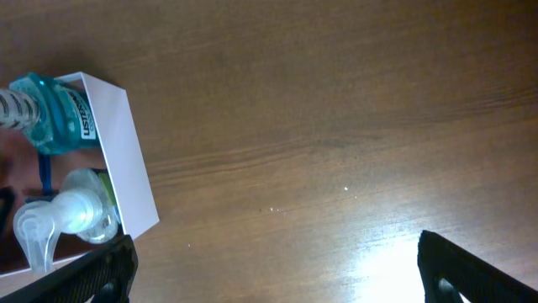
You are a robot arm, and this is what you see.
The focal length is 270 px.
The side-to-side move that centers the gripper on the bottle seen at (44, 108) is 20 cm left.
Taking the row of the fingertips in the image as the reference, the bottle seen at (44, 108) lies above it.
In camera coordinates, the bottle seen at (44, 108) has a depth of 24 cm.
